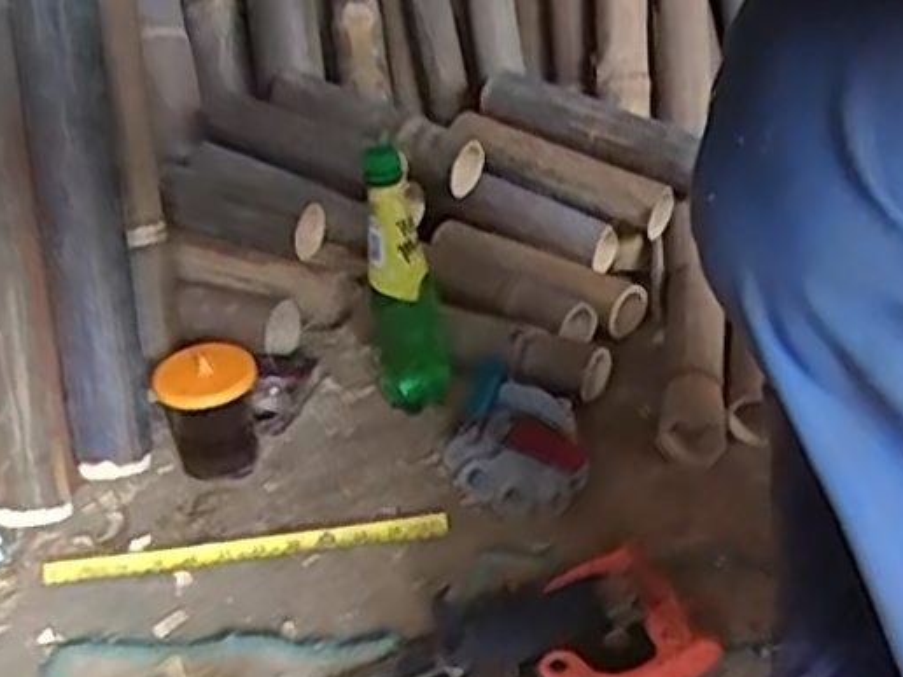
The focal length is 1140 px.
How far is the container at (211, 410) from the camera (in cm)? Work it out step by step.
Edge pixels: (203, 340), (204, 480)
Real size: about 11.2 cm
Apparent size = sqrt((204 - 203)^2 + (480 - 340)^2) = 140 px
Depth = focal length * real size / apparent size = 1140 * 11.2 / 140 = 91.2 cm
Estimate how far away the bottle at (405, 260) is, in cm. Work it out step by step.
Edge pixels: (378, 144), (422, 410)
Real size: about 22.2 cm
Apparent size = sqrt((422 - 378)^2 + (410 - 144)^2) = 270 px
Depth = focal length * real size / apparent size = 1140 * 22.2 / 270 = 93.7 cm
